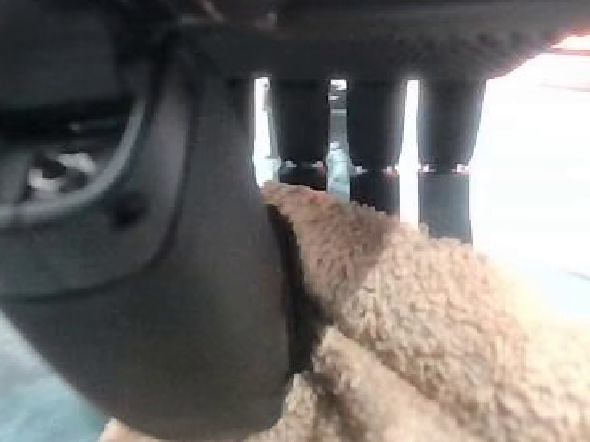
1. Estimate the camera's range to pixel (216, 315). Give it in mm. Roughly is fine. Use a full sentence.
From the lens, pixel (216, 315) is about 73 millimetres away.
2. How much is the distance from pixel (256, 217) to pixel (216, 315) (mm)? Roughly is fine. Use a full sentence.
Measured in 3D, the distance from pixel (256, 217) to pixel (216, 315) is 16 millimetres.
3. Let me check the distance from pixel (370, 73) to pixel (314, 63). Give it in mm. Roughly is fine. Use a full sentence.
Pixel (370, 73) and pixel (314, 63) are 10 millimetres apart.
4. Quick one: depth of pixel (185, 283) (mm)? Roughly is fine. Use a full sentence.
The estimated depth of pixel (185, 283) from the camera is 67 millimetres.
5. More than 200 millimetres between the camera and pixel (182, 159)?
no
6. ok so pixel (286, 151) and pixel (370, 73), which one is further away from the camera in this shot
Use a full sentence.
Between pixel (286, 151) and pixel (370, 73), the more distant from the lens is pixel (286, 151).
